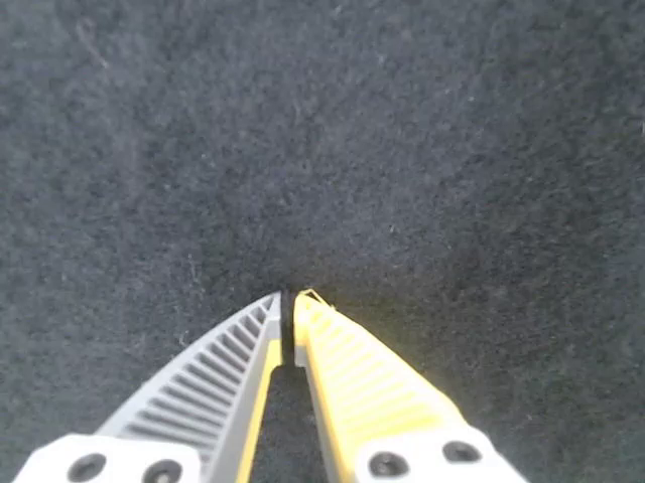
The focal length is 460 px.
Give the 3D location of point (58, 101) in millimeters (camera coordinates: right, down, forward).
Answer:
(-50, -27, 91)

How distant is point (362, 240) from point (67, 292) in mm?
72

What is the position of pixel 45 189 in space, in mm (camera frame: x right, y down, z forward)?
(-57, -10, 99)

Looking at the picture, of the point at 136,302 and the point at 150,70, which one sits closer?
the point at 150,70

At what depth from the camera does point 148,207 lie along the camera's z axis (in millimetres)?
101

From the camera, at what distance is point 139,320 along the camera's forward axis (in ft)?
0.374

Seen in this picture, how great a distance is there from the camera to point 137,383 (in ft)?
0.401

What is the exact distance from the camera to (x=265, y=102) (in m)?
0.092

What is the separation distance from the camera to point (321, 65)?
89mm

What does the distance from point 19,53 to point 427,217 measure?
0.292ft

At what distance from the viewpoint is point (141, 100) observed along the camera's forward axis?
3.60 inches

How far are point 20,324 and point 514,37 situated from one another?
129mm

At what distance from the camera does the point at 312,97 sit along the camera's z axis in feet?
0.301

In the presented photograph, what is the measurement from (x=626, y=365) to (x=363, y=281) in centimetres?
7.7

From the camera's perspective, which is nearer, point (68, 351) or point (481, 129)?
point (481, 129)

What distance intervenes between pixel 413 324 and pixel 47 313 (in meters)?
0.091

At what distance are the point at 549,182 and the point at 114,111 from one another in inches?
3.66

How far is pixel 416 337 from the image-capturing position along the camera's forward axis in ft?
0.388

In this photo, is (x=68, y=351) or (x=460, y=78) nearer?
(x=460, y=78)

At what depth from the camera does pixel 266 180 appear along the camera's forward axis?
0.326ft

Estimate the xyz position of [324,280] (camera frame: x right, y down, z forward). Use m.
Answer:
(0.003, 0.011, 0.110)
